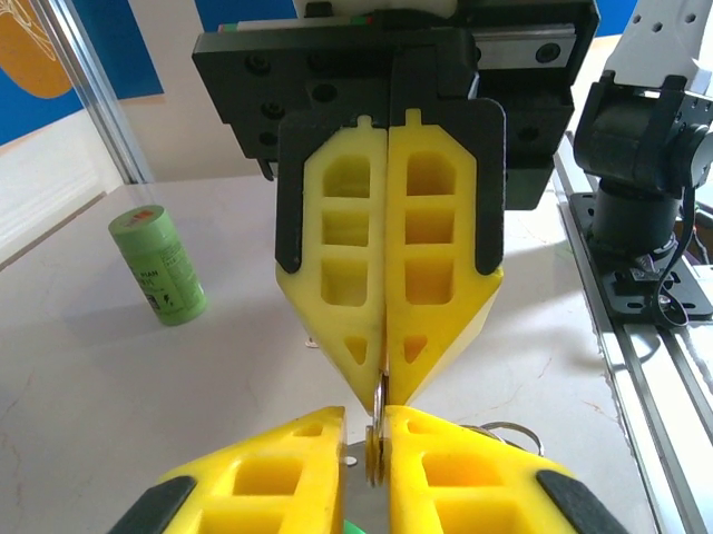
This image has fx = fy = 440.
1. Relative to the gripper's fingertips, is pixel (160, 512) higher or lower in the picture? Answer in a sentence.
Pixel (160, 512) is lower in the picture.
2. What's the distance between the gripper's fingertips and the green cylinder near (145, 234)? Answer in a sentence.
The distance from the fingertips to the green cylinder near (145, 234) is 0.334 meters.
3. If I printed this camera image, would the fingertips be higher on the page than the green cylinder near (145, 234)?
No.
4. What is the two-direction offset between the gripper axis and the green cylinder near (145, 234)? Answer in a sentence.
To line the gripper up with the green cylinder near (145, 234) in its own frame, it should move 0.182 meters left and 0.063 meters down.
